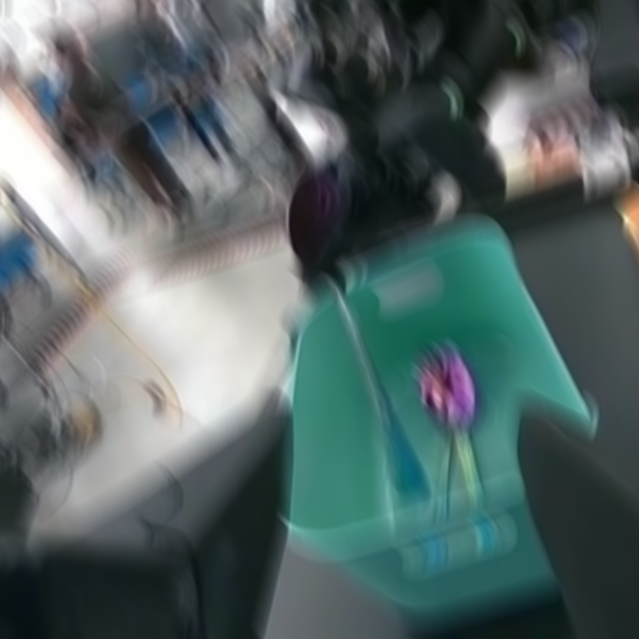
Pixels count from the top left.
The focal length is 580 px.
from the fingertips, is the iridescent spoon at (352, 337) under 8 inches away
No.
